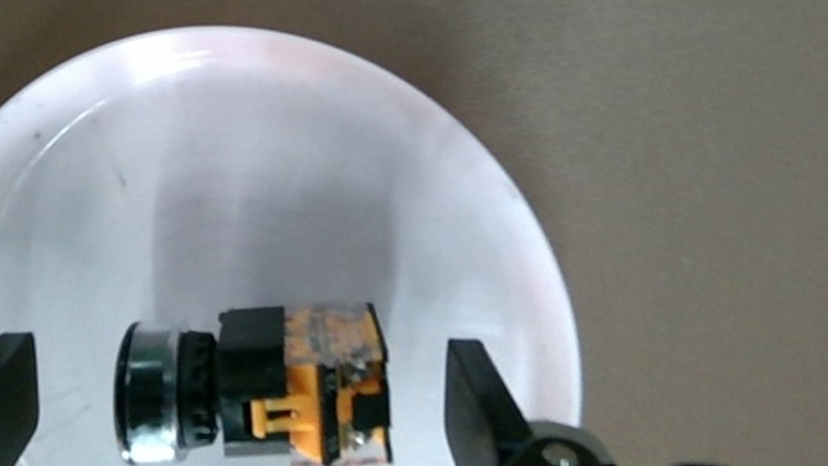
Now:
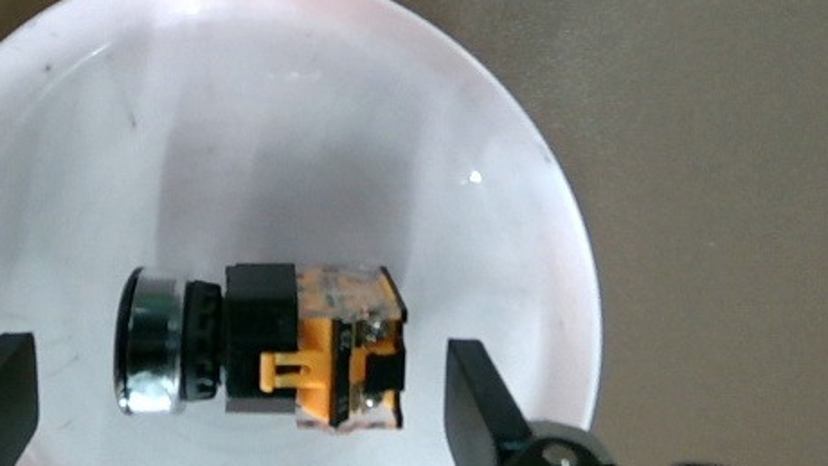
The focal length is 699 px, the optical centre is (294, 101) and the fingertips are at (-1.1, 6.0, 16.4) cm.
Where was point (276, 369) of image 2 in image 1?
[267, 415]
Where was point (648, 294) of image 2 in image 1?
[628, 312]
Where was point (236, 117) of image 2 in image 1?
[218, 170]
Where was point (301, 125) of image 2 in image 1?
[281, 173]
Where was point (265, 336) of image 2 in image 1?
[255, 384]
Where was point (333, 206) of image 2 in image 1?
[318, 247]
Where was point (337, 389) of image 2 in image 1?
[326, 430]
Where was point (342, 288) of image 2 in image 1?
[329, 330]
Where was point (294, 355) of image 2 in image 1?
[283, 400]
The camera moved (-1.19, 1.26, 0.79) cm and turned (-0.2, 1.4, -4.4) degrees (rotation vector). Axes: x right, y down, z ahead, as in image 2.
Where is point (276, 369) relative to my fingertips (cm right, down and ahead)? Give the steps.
Match in image 1: (267, 415)
Lens distortion: small
Corrected for the turn = (267, 415) rotated by (0.2, -1.4, 4.4) degrees = (226, 409)
Shift in x = 226 - 276 = -50 px
Pixels from centre = 226 - 294 = -68 px
Depth = (focal length × move right - pixels from centre × move ahead) / shift = (699 × (-1.19) - (-68) × 0.79) / (-50) = (-831.81 - (-53.72)) / (-50) = -778.09 / (-50) = 15.6 cm
Right of the camera = (x - centre x) × depth / focal length = (276 - 294) × 15.6 / 699 = -0.4 cm
Down from the camera = (y - centre y) × depth / focal length = (369 - 101) × 15.6 / 699 = 6.0 cm
From the fingertips = (right, down, depth) - fingertips = (-0.4, 6.0, 15.6) - (-1.1, 6.0, 16.4) = (0.7, 0.0, -0.8) cm
Would the fingertips close on that exact spot? yes
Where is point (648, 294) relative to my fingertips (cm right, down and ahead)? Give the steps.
Match in image 1: (628, 312)
Lens distortion: small
Corrected for the turn = (628, 312) rotated by (0.2, -1.4, 4.4) degrees = (590, 331)
Shift in x = 590 - 648 = -58 px
Pixels from centre = 590 - 294 = 296 px
Depth = (focal length × move right - pixels from centre × move ahead) / shift = (699 × (-1.19) - 296 × 0.79) / (-58) = (-831.81 - 233.84) / (-58) = -1065.65 / (-58) = 18.4 cm
Right of the camera = (x - centre x) × depth / focal length = (648 - 294) × 18.4 / 699 = 9.3 cm
Down from the camera = (y - centre y) × depth / focal length = (294 - 101) × 18.4 / 699 = 5.1 cm
From the fingertips = (right, down, depth) - fingertips = (9.3, 5.1, 18.4) - (-1.1, 6.0, 16.4) = (10.4, -0.9, 2.0) cm
Would the fingertips close on that exact spot? no
